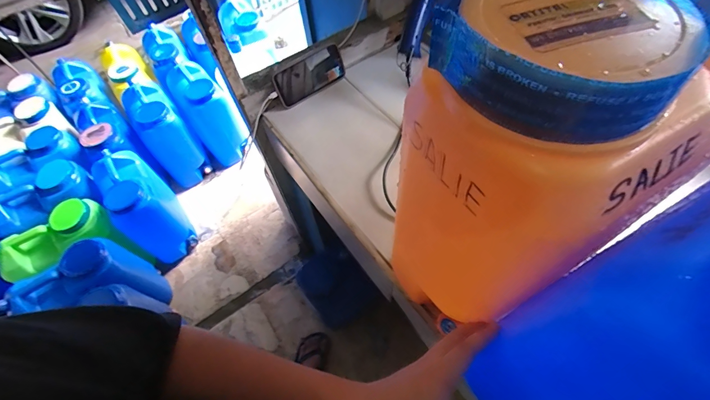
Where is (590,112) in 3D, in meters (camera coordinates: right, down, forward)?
(0.103, -0.038, 0.153)

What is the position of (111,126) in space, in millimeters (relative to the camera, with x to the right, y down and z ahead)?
(-941, -285, 1353)

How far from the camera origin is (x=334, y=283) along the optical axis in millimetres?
1014

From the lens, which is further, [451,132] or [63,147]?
[63,147]

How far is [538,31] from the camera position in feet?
0.554

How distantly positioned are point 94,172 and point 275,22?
1.473 meters

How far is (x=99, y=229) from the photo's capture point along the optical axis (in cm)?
117.3

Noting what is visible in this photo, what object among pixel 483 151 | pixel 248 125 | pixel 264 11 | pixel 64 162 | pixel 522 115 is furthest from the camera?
pixel 264 11

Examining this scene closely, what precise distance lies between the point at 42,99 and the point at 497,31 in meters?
1.879

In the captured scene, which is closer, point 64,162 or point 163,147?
point 64,162

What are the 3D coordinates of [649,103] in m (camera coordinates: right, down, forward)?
(0.127, -0.041, 0.150)

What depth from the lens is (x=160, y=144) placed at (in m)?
1.442

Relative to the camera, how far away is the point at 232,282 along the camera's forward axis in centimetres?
142.2

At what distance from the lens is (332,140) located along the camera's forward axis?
2.527ft

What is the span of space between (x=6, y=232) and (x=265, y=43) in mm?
1251

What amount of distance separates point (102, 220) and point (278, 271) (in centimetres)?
63.2

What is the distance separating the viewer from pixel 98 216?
115.4 centimetres

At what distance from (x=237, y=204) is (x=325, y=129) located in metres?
1.050

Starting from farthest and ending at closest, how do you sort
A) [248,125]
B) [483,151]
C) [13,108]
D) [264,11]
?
[264,11] → [13,108] → [248,125] → [483,151]

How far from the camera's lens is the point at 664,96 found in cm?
14.8

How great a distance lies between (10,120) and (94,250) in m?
0.762

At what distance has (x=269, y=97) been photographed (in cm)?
72.4

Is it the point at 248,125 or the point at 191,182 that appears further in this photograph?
the point at 191,182
